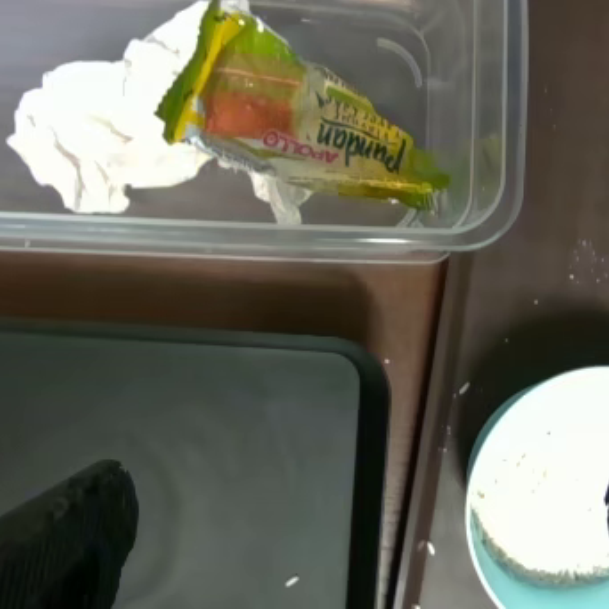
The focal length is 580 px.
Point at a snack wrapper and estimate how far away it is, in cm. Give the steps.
Pixel: (257, 104)
Endpoints: (187, 66), (431, 198)
Apparent size = sqrt((431 - 187)**2 + (198 - 66)**2) = 277 px
Physical size ~ 10.8 cm
Distance from the camera = focal length * physical size / apparent size = 580 * 10.8 / 277 = 22.6 cm
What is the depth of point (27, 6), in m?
0.279
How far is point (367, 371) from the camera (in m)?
0.283
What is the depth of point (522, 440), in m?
0.280
